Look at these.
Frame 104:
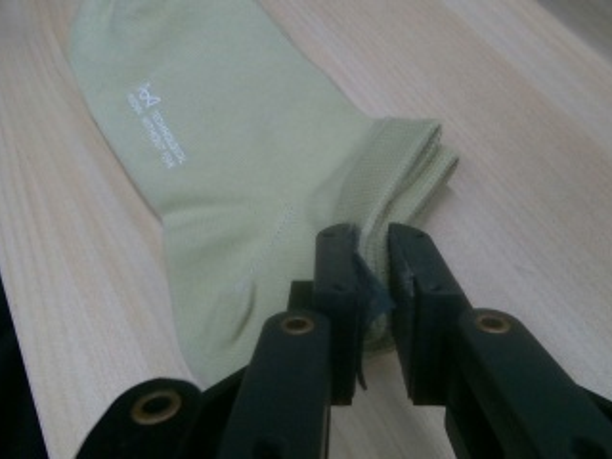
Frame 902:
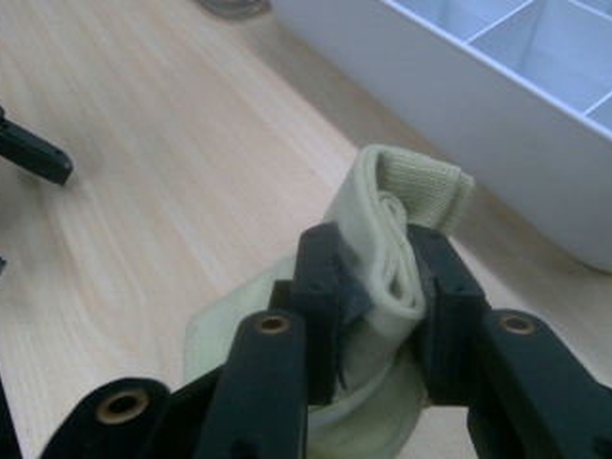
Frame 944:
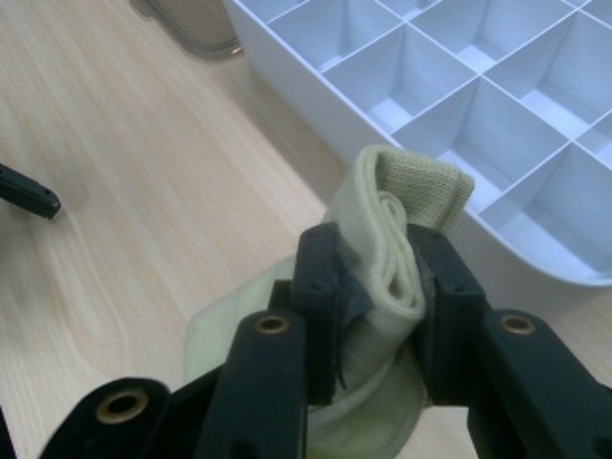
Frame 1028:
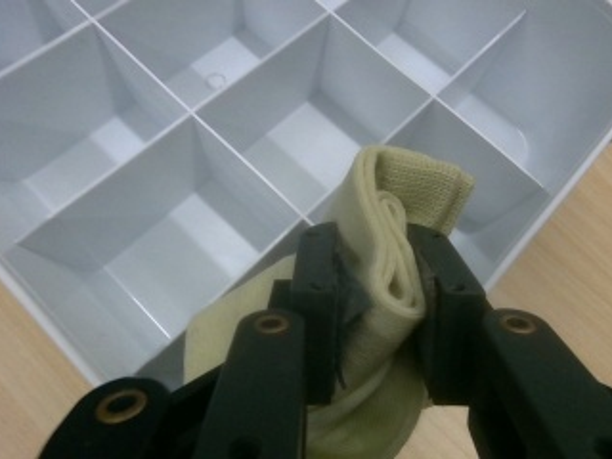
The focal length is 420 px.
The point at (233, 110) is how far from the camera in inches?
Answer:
7.4 inches
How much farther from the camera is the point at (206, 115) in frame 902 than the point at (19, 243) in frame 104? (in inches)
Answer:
4.8 inches
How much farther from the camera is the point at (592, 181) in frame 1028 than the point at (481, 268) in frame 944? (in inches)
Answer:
1.6 inches
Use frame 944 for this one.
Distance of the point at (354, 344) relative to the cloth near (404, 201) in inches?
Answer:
1.6 inches
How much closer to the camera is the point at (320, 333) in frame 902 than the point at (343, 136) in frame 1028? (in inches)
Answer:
6.1 inches
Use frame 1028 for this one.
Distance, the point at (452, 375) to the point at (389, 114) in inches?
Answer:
6.1 inches
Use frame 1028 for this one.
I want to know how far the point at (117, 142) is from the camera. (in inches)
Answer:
8.6 inches
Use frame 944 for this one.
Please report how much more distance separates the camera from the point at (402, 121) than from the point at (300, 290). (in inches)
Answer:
8.3 inches
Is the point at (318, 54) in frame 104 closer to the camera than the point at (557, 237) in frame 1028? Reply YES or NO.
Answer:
YES
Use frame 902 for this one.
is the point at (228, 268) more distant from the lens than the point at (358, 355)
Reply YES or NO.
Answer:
YES
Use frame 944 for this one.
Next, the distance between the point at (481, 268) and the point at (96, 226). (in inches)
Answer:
9.6 inches
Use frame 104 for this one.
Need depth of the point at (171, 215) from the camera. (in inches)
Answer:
5.7 inches
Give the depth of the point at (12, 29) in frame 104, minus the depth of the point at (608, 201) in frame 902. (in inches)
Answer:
2.5 inches
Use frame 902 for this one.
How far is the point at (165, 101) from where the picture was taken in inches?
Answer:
11.4 inches
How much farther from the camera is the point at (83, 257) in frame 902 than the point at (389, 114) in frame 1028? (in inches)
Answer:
1.4 inches
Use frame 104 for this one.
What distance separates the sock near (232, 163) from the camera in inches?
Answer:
5.8 inches
